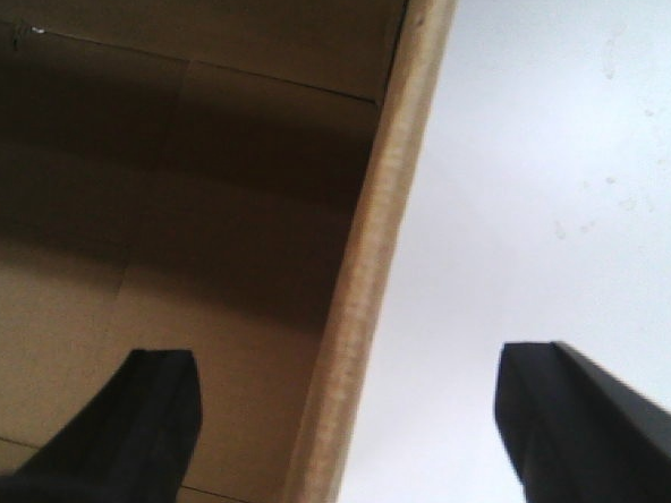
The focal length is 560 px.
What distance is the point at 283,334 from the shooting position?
0.33m

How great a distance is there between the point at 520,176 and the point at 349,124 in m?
0.12

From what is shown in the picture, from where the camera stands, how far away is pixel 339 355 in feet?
0.30

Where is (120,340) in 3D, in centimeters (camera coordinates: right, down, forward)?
(-12.6, 5.2, 33.5)

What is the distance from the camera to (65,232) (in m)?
0.35

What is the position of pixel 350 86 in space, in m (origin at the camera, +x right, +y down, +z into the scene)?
(0.009, -0.100, 0.337)

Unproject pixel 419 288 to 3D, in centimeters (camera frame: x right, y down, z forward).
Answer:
(5.5, 2.4, 36.8)

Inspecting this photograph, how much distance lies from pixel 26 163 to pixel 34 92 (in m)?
0.05

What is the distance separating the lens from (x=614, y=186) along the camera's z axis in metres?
0.38

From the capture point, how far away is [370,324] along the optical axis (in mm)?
101

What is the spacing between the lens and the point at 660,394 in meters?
0.36

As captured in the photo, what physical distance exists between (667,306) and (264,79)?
0.30 meters

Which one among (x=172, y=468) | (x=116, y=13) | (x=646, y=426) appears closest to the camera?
(x=646, y=426)

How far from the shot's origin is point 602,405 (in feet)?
0.29

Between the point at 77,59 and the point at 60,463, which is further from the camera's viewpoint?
the point at 77,59

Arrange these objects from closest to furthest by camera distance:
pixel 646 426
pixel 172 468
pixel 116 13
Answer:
pixel 646 426, pixel 172 468, pixel 116 13

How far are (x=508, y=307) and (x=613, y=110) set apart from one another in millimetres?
155

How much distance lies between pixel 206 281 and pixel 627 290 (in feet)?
0.88

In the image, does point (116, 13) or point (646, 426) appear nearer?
point (646, 426)

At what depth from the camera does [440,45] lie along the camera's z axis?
93mm

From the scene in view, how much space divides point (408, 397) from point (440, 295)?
0.223ft

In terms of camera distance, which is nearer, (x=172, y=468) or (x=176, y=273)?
(x=172, y=468)

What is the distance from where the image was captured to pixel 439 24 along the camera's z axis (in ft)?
0.31
